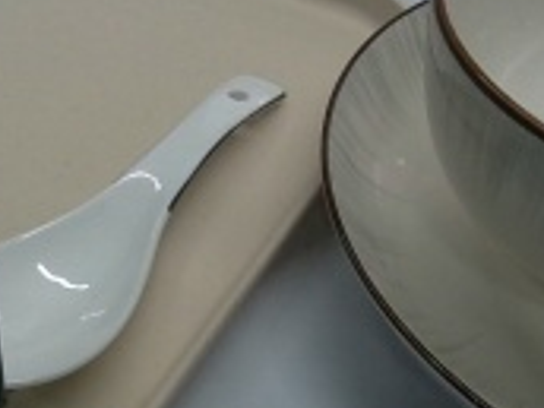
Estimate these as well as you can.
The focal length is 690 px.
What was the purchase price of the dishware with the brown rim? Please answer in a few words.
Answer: Cannot be determined from the photo.
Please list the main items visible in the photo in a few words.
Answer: Spoon, beige tray, brown-rimmed dishware
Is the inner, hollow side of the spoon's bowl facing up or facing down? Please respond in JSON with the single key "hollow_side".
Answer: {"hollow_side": "up"}
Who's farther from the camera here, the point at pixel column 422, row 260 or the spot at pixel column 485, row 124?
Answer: the point at pixel column 422, row 260
